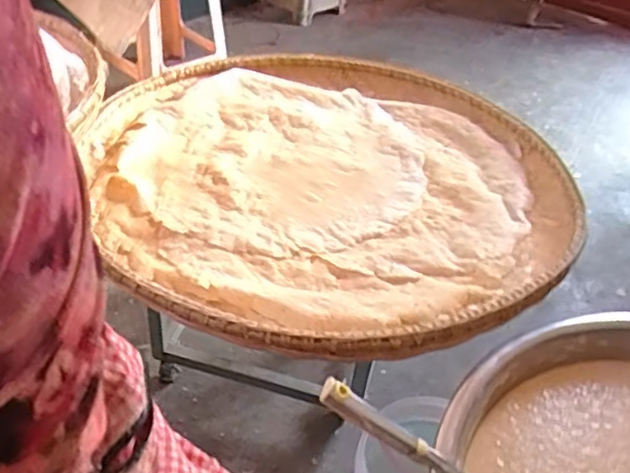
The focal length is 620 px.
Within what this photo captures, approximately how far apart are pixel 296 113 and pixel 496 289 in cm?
54.0

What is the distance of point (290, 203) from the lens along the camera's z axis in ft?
3.261

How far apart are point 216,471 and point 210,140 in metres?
0.741

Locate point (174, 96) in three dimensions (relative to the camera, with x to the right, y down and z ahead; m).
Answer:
(-0.278, -0.276, 1.230)

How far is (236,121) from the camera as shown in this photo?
3.852 ft

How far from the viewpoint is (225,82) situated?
126.3 cm

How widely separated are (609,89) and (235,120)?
146.1 centimetres

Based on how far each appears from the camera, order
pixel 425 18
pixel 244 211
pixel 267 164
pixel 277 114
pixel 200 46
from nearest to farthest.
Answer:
pixel 244 211 < pixel 267 164 < pixel 277 114 < pixel 200 46 < pixel 425 18

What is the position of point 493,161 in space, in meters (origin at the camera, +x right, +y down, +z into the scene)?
(0.309, -0.129, 1.098)

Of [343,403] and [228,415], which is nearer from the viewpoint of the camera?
[343,403]

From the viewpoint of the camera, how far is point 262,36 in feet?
9.347

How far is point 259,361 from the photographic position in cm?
118.7

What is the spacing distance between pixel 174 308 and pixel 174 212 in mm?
242

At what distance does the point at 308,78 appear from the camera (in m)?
1.393

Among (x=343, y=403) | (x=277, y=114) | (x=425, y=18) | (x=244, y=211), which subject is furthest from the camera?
(x=425, y=18)

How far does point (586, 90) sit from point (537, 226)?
139.4 cm

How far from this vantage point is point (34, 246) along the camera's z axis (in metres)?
0.223

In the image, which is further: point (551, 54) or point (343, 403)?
point (551, 54)

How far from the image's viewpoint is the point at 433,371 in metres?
1.258

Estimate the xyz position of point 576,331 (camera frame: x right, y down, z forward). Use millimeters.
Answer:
(327, 119, 785)

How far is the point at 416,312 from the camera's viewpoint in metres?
0.786

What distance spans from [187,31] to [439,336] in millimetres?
1920

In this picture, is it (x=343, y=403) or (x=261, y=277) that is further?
(x=261, y=277)
